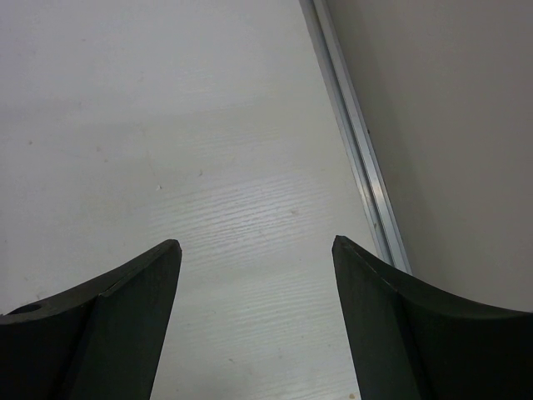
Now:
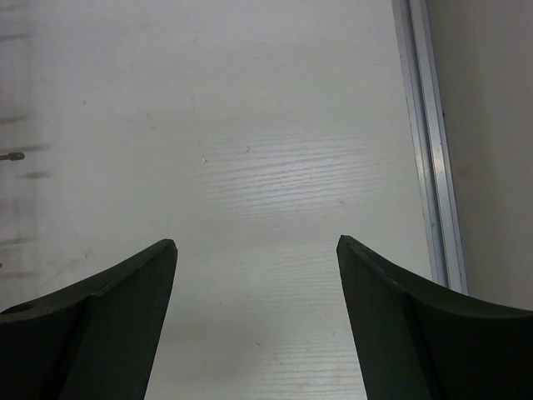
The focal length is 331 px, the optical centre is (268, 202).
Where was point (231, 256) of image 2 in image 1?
[195, 275]
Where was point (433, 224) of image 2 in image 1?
[375, 224]
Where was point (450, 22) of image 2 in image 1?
[361, 57]
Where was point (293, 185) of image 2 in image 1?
[247, 201]
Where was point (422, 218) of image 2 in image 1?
[365, 218]
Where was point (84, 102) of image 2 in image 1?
[30, 142]
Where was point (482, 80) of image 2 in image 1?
[394, 99]
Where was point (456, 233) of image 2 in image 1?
[396, 230]
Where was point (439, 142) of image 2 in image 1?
[368, 154]
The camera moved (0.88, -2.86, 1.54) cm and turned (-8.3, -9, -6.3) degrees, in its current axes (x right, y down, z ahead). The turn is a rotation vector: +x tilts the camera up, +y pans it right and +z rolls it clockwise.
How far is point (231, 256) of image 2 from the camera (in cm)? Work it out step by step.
In image 1: (195, 275)
Lens distortion: small
Without the rotation = (195, 275) rotated by (8.3, 9, 6.3) degrees = (244, 220)
Disparity in y = 220 - 256 = -36 px
Pixels from centre = 220 - 202 = 18 px
Depth = (focal length · move down - pixels from centre · move ahead) / disparity = (331 · (-2.86) - 18 · 1.54) / (-36) = (-946.66 - 27.72) / (-36) = -974.38 / (-36) = 27.1 cm
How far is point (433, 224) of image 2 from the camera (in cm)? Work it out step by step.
In image 1: (375, 224)
Lens distortion: small
Without the rotation = (375, 224) rotated by (8.3, 9, 6.3) degrees = (435, 191)
Disparity in y = 191 - 224 = -33 px
Pixels from centre = 191 - 202 = -11 px
Depth = (focal length · move down - pixels from centre · move ahead) / disparity = (331 · (-2.86) - (-11) · 1.54) / (-33) = (-946.66 - (-16.94)) / (-33) = -929.72 / (-33) = 28.2 cm
